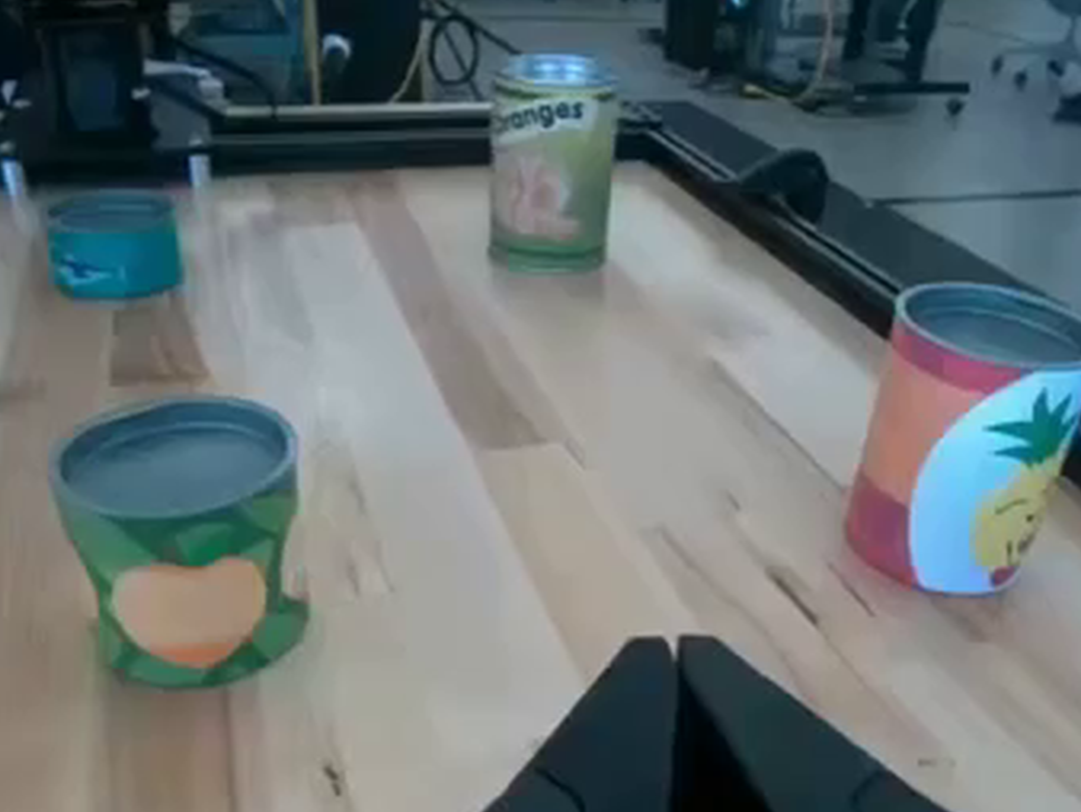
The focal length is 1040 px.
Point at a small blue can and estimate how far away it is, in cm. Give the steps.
Location: (116, 250)
Opposite edges: (49, 255), (176, 236)
Span in the image = sqrt((176 - 49)^2 + (255 - 236)^2) = 128 px
Physical span ≈ 6.1 cm
Depth = focal length * physical span / span in the image = 1040 * 6.1 / 128 = 49.6 cm
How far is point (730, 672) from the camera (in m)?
0.09
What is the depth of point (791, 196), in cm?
66.3
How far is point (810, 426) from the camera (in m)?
0.44
